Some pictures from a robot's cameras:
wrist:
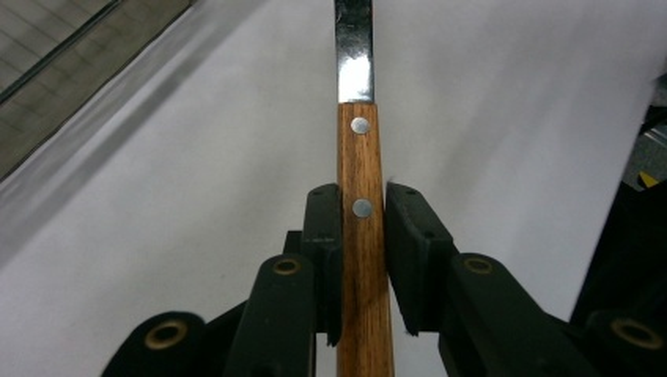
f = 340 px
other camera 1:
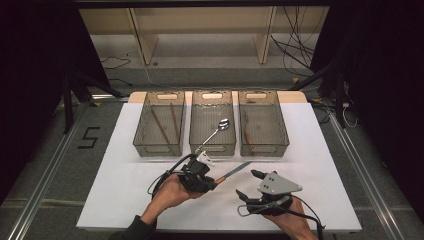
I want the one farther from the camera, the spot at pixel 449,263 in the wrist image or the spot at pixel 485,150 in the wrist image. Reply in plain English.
The spot at pixel 485,150 in the wrist image is farther.

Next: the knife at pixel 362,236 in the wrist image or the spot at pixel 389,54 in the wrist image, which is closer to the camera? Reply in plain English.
The knife at pixel 362,236 in the wrist image, by the look of it.

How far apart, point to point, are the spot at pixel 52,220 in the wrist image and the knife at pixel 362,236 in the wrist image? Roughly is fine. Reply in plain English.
I get 134 millimetres.

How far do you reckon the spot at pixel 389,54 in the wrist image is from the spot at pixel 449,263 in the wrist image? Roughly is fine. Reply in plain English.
About 149 millimetres, straight-line.

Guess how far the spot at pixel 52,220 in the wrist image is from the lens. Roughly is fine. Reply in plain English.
Depth: 139 millimetres.

